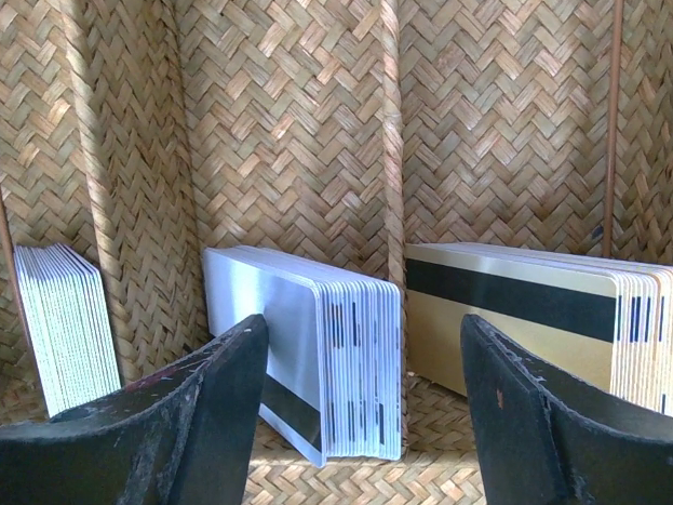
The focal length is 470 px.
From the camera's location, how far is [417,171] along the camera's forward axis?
18.3 cm

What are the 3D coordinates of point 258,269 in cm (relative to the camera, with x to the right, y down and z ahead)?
(-2.5, 0.6, 15.5)

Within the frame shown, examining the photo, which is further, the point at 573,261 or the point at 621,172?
the point at 621,172

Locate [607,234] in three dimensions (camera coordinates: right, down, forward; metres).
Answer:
(0.107, -0.007, 0.174)

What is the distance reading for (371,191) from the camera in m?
0.19

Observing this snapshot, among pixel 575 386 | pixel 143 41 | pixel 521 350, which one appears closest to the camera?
pixel 575 386

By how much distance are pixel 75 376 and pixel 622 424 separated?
0.15 m

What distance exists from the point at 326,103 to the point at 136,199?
0.255 ft

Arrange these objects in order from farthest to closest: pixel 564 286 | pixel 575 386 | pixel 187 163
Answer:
pixel 187 163, pixel 564 286, pixel 575 386

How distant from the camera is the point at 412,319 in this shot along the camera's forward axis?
188 millimetres

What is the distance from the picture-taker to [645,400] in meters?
0.12

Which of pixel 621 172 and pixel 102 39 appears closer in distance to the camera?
pixel 102 39

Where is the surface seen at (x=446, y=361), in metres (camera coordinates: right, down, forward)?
(0.042, 0.041, 0.174)

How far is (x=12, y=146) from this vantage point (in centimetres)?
20.6

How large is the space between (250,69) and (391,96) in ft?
0.27

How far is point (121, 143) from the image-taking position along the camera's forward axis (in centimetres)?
14.9

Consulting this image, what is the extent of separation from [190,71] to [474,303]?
14.0 centimetres

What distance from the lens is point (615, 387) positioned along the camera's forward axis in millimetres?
120

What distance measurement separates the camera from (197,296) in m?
0.20

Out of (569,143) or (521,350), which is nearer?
(521,350)

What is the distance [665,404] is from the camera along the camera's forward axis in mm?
122

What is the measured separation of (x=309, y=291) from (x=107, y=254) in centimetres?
6.2

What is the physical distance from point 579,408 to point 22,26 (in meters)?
0.23
